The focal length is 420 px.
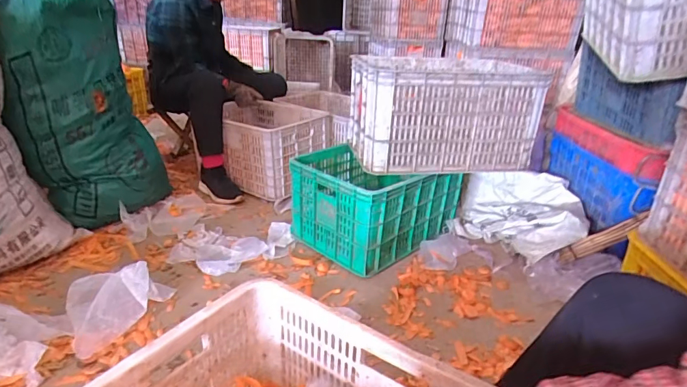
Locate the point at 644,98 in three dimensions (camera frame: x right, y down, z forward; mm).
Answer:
(822, -260, 1140)

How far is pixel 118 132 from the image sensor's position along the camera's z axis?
1.310 m

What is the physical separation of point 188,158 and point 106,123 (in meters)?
0.660

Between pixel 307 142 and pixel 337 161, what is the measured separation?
0.257 meters

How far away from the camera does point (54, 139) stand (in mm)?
1190

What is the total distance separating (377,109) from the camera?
108.0 centimetres

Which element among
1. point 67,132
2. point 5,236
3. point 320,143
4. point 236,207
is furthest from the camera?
point 320,143

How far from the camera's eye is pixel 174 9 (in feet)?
5.239

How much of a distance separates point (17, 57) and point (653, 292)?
4.681ft

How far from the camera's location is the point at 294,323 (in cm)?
66.0

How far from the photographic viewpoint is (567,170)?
145.8cm

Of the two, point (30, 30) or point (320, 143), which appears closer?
point (30, 30)

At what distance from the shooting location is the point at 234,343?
0.661m

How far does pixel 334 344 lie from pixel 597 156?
1.087m

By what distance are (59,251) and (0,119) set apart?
381 millimetres

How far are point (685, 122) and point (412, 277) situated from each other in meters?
0.676

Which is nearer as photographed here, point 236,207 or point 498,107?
point 498,107

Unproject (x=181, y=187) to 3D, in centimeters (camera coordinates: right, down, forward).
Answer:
(-64.4, -2.3, 166.3)

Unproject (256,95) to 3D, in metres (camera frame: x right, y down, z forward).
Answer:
(-0.357, -0.402, 1.713)

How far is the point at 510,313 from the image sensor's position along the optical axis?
102.5 cm

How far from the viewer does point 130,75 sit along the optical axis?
2516mm

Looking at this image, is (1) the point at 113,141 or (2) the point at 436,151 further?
(1) the point at 113,141

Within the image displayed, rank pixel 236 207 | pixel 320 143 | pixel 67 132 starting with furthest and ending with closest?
pixel 320 143 → pixel 236 207 → pixel 67 132
